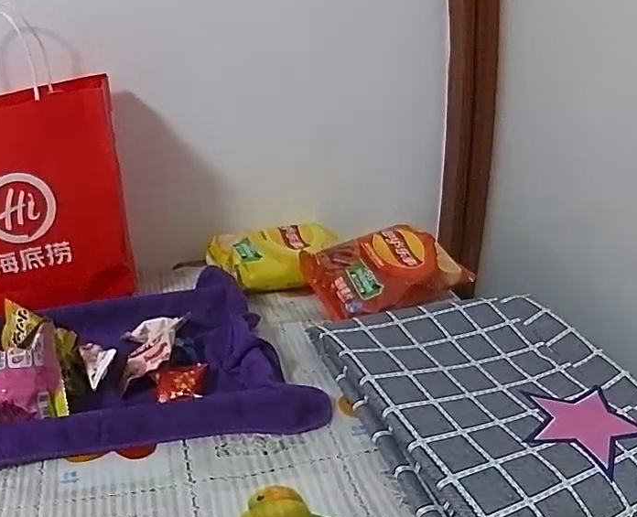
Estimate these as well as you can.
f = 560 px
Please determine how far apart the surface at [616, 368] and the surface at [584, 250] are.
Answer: about 17.6 centimeters
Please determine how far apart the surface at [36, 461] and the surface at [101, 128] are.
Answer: about 34.5 centimeters
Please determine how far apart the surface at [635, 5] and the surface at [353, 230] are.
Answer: about 52.0 centimeters
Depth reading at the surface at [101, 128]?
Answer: about 55.8 centimeters
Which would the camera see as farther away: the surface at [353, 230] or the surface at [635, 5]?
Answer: the surface at [353, 230]
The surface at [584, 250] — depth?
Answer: about 63.2 centimeters
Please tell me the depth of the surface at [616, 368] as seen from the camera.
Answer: about 50.1 centimeters
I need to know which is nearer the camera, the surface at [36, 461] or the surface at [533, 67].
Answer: the surface at [36, 461]
